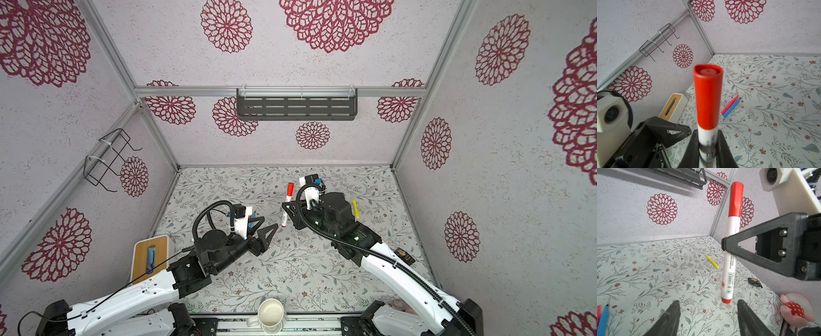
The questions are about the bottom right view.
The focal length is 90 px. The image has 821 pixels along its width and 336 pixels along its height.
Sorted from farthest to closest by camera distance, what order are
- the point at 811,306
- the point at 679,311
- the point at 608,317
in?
the point at 811,306
the point at 608,317
the point at 679,311

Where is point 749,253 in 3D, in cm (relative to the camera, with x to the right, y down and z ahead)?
(4.8, 0.2, 11.2)

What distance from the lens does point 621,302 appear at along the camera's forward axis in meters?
0.301

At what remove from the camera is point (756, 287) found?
0.555 metres

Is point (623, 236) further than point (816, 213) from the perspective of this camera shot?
Yes

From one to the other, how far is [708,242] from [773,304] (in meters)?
0.563

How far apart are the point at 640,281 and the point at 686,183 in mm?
449

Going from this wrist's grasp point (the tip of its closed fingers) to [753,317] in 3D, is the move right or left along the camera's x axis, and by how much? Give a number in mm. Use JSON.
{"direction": "right", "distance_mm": 32}

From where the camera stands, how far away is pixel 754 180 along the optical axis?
1.975ft

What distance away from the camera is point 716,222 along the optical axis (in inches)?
33.85

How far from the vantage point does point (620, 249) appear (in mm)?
450

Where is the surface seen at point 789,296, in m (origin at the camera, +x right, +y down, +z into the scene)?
(0.430, 0.221, 0.499)

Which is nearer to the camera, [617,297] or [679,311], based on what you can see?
[679,311]

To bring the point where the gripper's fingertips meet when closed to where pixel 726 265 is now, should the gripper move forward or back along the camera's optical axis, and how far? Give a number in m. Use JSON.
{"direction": "forward", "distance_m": 0.027}

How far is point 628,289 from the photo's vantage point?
33.5 cm

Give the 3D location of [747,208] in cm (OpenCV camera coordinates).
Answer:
(27.4, -28.9, 66.7)

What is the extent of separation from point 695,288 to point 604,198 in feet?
1.686

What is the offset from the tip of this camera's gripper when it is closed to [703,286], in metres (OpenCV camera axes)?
(-0.027, 0.103, 0.346)

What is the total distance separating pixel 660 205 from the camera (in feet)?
1.729

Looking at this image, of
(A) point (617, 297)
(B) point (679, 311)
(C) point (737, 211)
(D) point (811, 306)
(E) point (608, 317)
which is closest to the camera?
(B) point (679, 311)

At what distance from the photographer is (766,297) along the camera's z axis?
52.6 cm

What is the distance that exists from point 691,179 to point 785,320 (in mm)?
768

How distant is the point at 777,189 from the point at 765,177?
0.076ft

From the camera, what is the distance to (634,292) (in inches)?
13.10

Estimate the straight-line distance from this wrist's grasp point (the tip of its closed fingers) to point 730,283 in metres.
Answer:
0.040

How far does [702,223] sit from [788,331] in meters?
0.781

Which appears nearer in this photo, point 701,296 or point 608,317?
point 608,317
